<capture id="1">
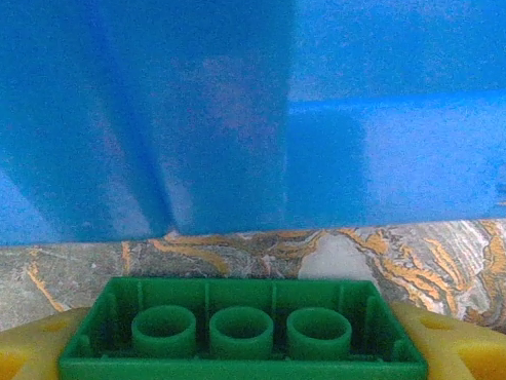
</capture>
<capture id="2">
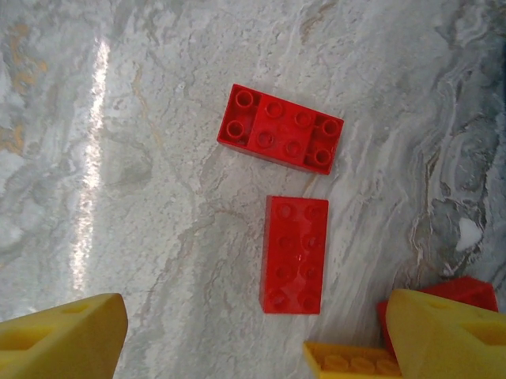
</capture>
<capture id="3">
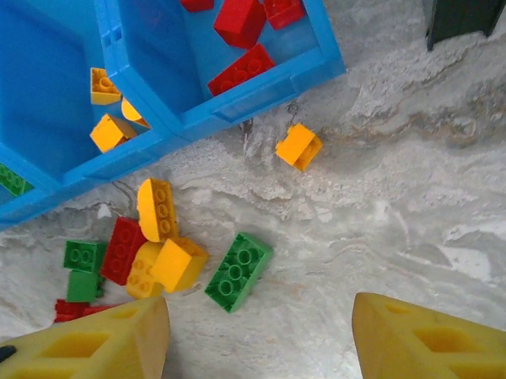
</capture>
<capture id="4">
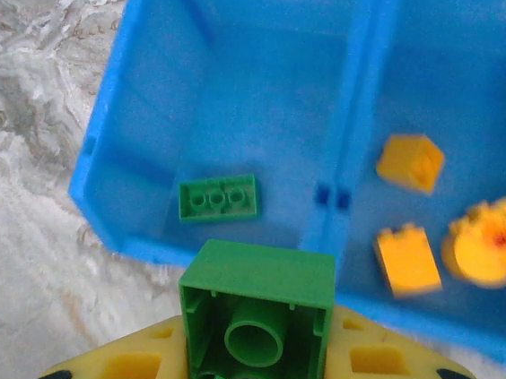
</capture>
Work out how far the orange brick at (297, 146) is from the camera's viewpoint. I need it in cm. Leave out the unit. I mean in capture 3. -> 26.6
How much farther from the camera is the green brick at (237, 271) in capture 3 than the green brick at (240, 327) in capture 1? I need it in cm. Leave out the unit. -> 20.7
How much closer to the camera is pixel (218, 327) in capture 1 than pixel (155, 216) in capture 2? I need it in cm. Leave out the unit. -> 9.4
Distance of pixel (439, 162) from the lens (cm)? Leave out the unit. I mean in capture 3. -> 25.1
